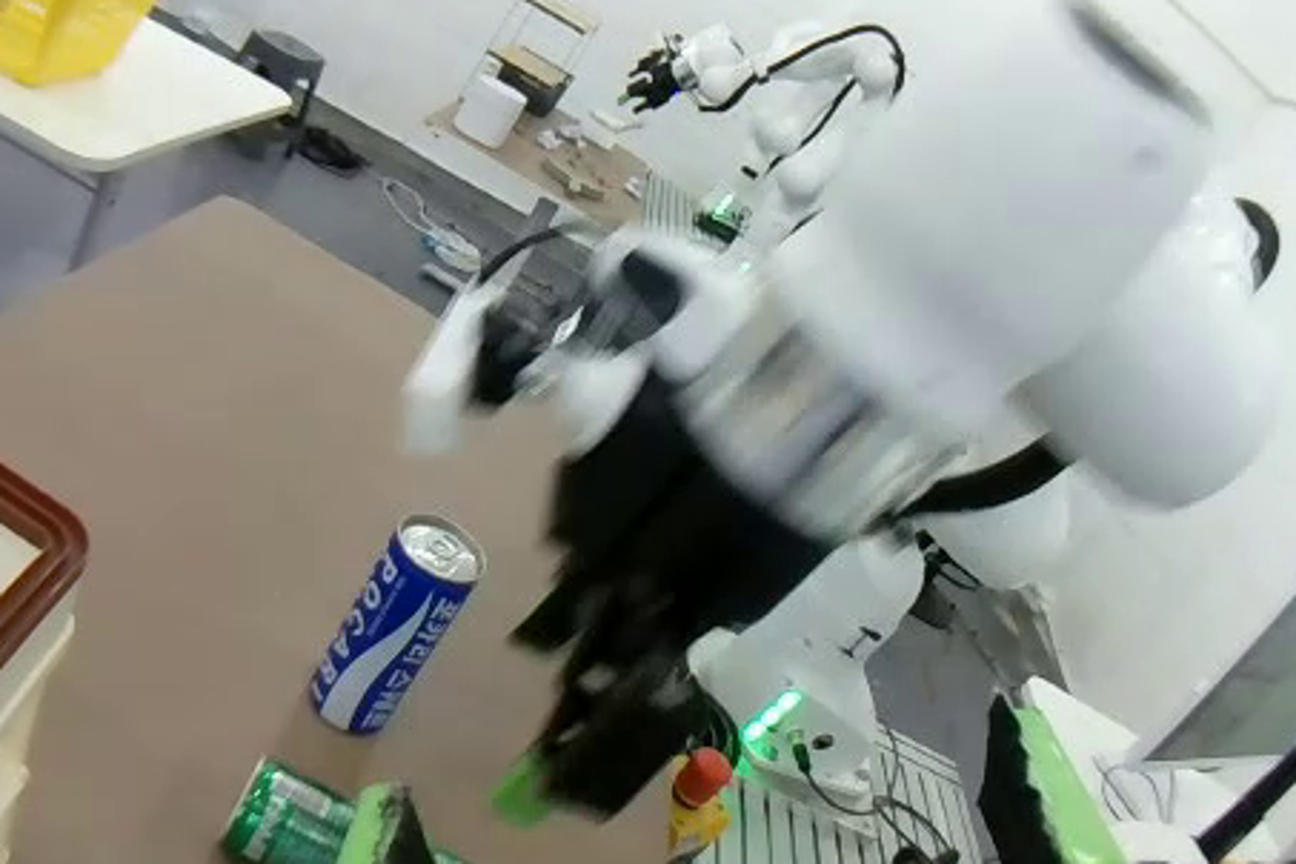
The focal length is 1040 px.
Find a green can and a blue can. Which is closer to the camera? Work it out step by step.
Green can: at (287, 825), depth: about 44.4 cm
Blue can: at (421, 582), depth: about 51.8 cm
Compare the depths: 44.4 < 51.8
Closer: green can
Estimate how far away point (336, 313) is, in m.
0.958
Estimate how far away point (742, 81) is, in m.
2.369
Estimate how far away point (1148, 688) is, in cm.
274.5
